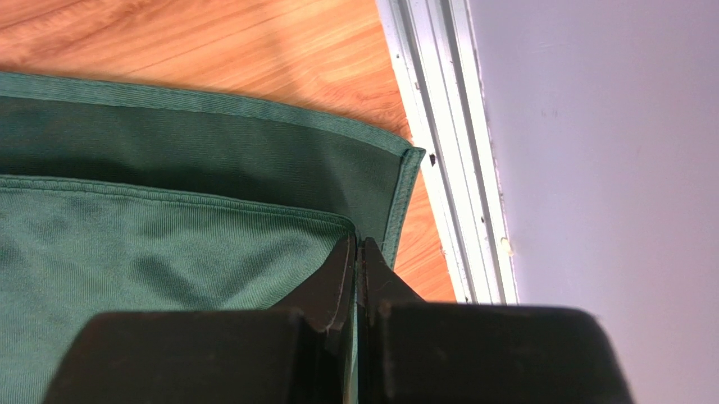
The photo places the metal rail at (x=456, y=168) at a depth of 21.2 centimeters.
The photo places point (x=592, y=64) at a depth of 14.9 centimeters.
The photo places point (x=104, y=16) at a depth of 12.1 centimeters.
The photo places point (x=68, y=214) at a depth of 13.6 centimeters.
